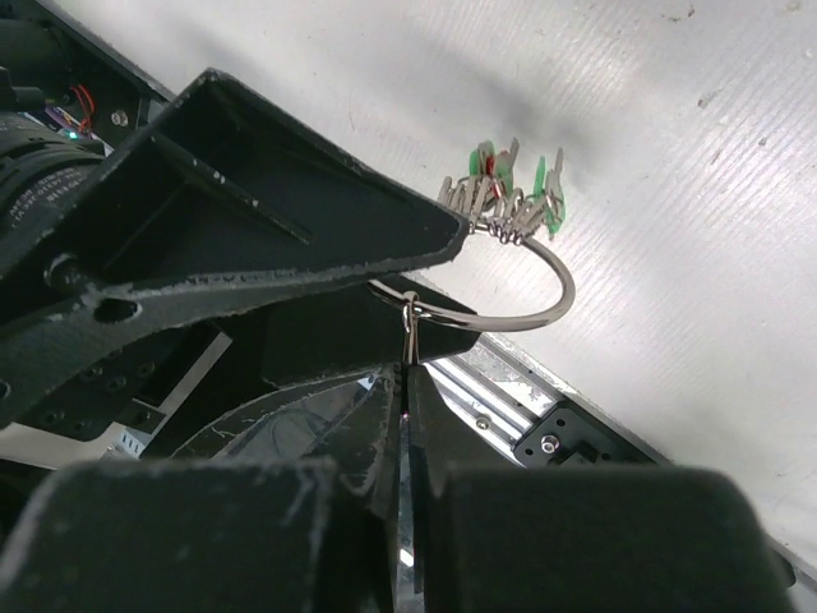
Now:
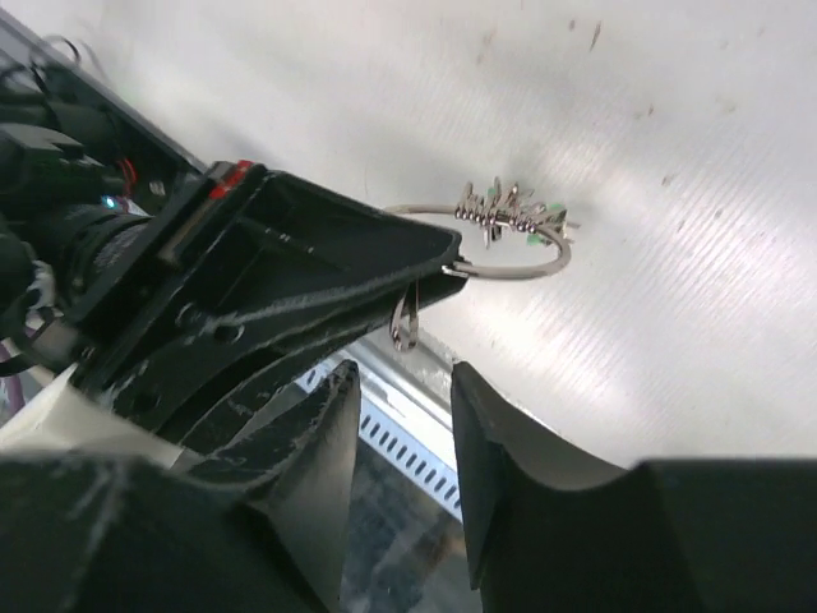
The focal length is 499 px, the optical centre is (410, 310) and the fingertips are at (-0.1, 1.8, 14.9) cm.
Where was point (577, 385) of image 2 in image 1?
[587, 333]
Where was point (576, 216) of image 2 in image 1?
[593, 148]
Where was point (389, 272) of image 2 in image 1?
[364, 262]
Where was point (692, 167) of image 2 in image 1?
[737, 83]
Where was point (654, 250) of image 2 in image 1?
[681, 187]
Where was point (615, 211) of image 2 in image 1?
[639, 139]
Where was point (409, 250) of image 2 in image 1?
[396, 233]
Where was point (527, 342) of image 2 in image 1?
[534, 289]
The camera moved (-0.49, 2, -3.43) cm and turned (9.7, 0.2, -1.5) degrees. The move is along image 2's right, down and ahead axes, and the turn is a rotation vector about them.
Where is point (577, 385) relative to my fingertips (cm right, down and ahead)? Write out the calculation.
Same point in image 1: (587, 333)
Lens distortion: small
Corrected for the turn = (587, 333) rotated by (-9.7, -0.2, 1.5) degrees = (587, 424)
Shift in y = 424 - 385 = 39 px
Pixels from centre = 424 - 310 = 114 px
Depth = (focal length · move down - pixels from centre · move ahead) / shift = (499 · 2 - 114 · (-3.43)) / 39 = (998 - (-391.02)) / 39 = 1389.02 / 39 = 35.6 cm
Right of the camera = (x - centre x) · depth / focal length = (577 - 410) · 35.6 / 499 = 11.9 cm
Down from the camera = (y - centre y) · depth / focal length = (385 - 310) · 35.6 / 499 = 5.4 cm
From the fingertips = (right, down, depth) - fingertips = (11.9, 5.4, 35.6) - (-0.1, 1.8, 14.9) = (12.0, 3.6, 20.7) cm
Between the fingers? no
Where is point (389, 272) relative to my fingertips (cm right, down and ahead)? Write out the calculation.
Same point in image 1: (364, 262)
Lens distortion: small
Corrected for the turn = (364, 262) rotated by (-9.7, -0.2, 1.5) degrees = (363, 345)
Shift in y = 345 - 272 = 73 px
Pixels from centre = 345 - 310 = 35 px
Depth = (focal length · move down - pixels from centre · move ahead) / shift = (499 · 2 - 35 · (-3.43)) / 73 = (998 - (-120.05)) / 73 = 1118.05 / 73 = 15.3 cm
Right of the camera = (x - centre x) · depth / focal length = (389 - 410) · 15.3 / 499 = -0.6 cm
Down from the camera = (y - centre y) · depth / focal length = (272 - 310) · 15.3 / 499 = -1.2 cm
From the fingertips = (right, down, depth) - fingertips = (-0.6, -1.2, 15.3) - (-0.1, 1.8, 14.9) = (-0.5, -3.0, 0.4) cm
Between the fingers? no
